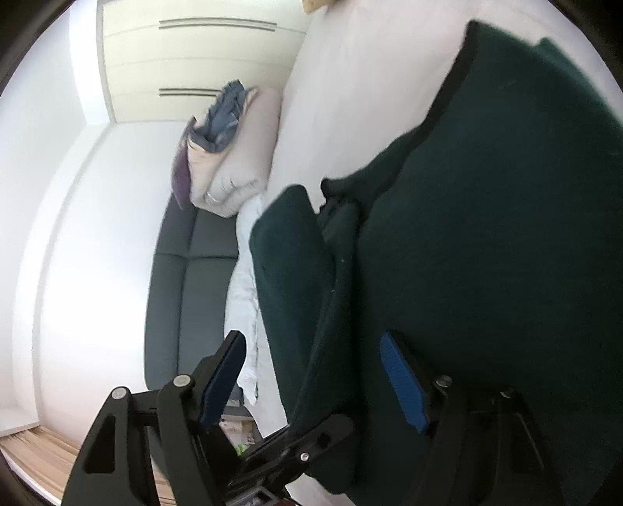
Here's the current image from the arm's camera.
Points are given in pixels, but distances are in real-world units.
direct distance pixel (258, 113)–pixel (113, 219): 1.481 m
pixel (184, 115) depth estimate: 1.833 m
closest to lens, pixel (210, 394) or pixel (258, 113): pixel (210, 394)
